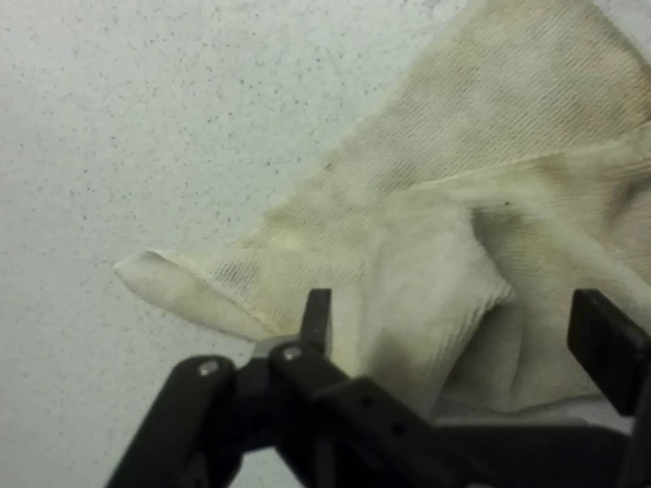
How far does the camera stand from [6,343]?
368 millimetres

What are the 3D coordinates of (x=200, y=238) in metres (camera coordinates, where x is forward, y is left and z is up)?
(0.287, 0.071, 0.003)

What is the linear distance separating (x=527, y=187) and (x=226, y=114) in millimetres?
161

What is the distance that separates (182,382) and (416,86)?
0.564ft

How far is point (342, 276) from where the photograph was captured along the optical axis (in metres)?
0.25

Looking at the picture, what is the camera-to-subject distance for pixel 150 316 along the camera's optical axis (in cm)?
30.8

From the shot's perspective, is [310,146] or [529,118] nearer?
[529,118]

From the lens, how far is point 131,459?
87 millimetres

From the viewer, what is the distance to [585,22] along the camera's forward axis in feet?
0.64

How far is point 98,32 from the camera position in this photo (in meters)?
0.31

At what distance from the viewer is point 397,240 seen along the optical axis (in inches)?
8.25

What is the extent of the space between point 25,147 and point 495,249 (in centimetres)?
31.0

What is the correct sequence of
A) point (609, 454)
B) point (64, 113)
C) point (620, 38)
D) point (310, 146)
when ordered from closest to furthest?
point (609, 454) < point (620, 38) < point (310, 146) < point (64, 113)

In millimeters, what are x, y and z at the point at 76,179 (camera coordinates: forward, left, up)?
(326, 158, 41)

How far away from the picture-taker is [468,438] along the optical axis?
0.295 ft

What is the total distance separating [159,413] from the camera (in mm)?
99

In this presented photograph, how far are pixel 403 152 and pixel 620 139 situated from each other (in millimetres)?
90

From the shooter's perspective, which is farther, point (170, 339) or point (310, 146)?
point (170, 339)

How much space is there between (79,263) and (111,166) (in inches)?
2.72

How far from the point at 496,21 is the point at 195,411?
197 mm

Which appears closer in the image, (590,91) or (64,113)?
(590,91)

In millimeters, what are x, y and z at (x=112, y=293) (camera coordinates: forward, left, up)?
(320, 133, -31)

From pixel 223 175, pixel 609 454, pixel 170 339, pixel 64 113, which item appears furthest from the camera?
pixel 64 113
